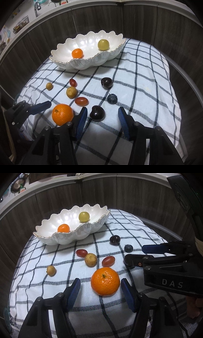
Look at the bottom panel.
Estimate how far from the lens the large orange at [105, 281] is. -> Close to 10.0 centimeters.
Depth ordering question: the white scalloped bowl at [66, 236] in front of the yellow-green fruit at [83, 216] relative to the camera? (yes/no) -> Yes
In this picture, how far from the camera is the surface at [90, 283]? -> 13.7 centimeters.
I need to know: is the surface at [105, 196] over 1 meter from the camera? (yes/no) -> No
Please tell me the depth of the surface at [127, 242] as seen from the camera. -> It's about 20.3 centimeters away.
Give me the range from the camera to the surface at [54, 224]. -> Roughly 28.6 centimeters.
